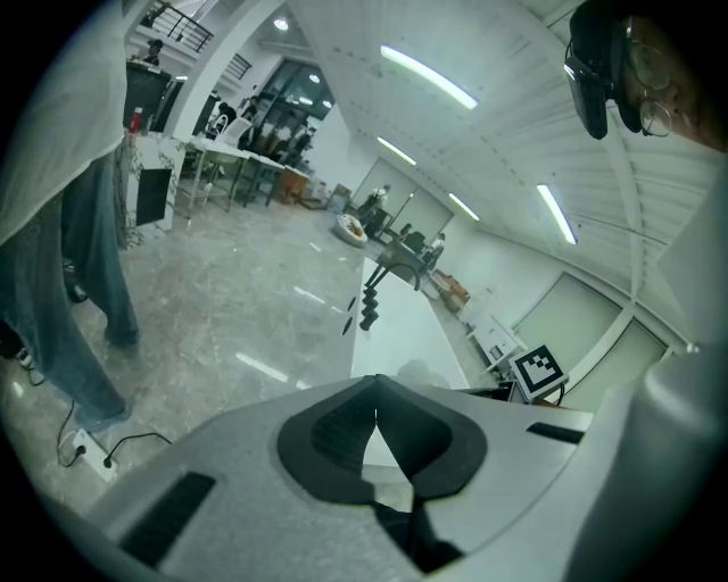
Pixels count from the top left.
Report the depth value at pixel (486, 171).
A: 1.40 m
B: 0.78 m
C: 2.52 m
C
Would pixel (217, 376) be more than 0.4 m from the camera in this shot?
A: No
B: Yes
B
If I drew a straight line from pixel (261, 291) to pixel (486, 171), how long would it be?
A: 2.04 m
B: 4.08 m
B
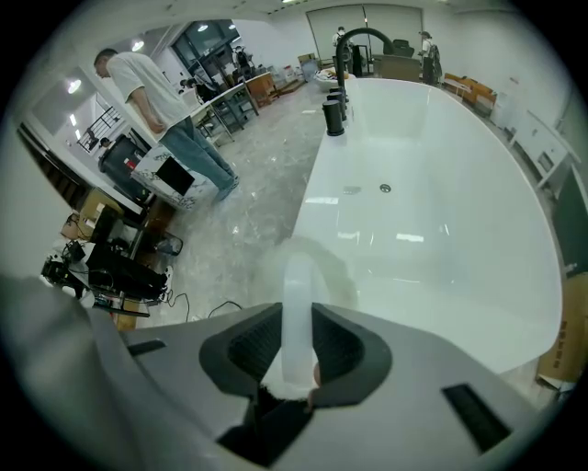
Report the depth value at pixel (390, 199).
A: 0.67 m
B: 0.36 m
A
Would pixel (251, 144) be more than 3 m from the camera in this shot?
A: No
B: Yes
A
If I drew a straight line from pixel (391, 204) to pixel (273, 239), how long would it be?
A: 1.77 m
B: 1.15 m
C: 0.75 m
C
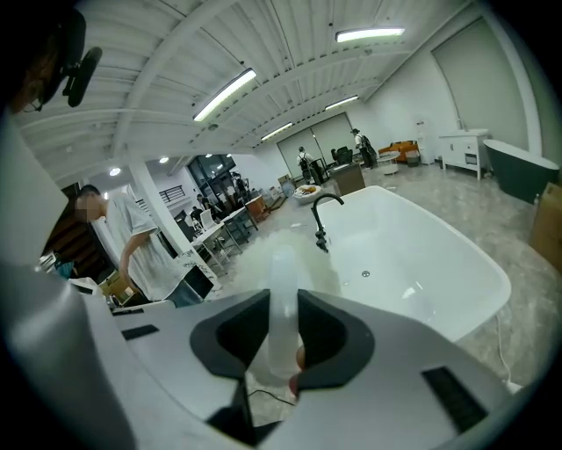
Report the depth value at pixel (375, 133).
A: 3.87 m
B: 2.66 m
A
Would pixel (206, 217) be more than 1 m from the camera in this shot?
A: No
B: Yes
B
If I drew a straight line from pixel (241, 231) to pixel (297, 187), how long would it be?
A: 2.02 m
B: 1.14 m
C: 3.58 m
C
